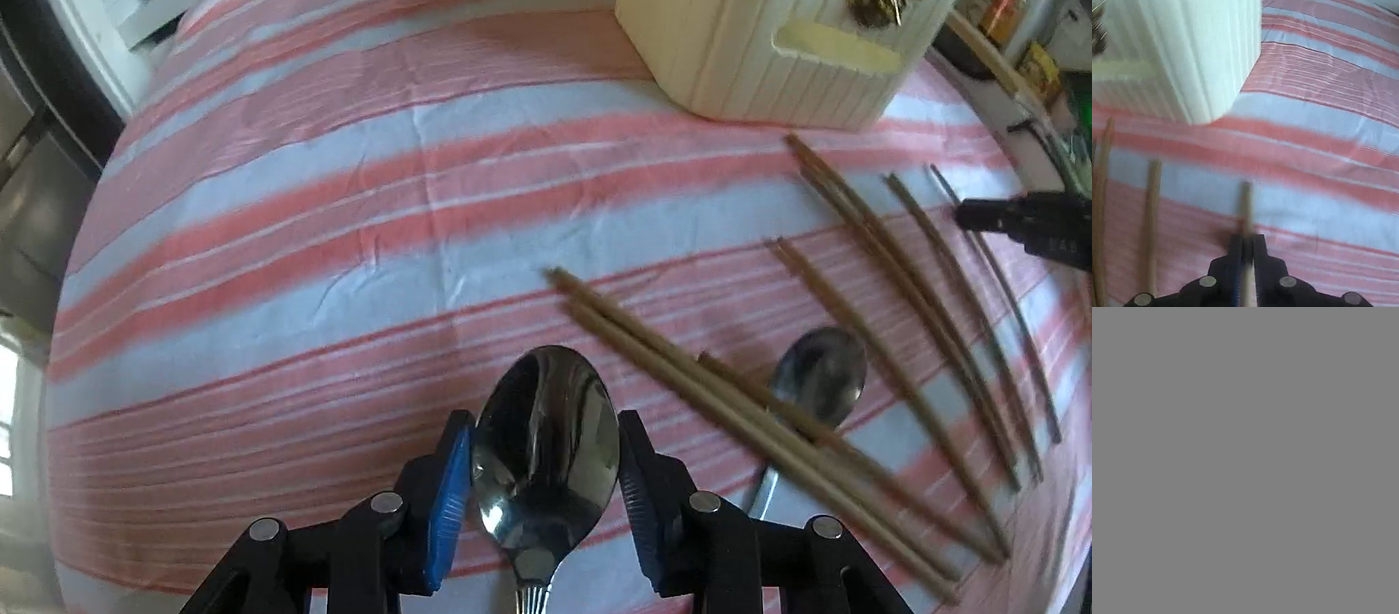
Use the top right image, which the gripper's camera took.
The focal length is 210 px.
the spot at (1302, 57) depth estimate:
8 inches
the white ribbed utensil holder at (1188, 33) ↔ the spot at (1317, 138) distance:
4 inches
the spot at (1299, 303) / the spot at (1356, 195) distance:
4 inches
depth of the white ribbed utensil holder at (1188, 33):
4 inches
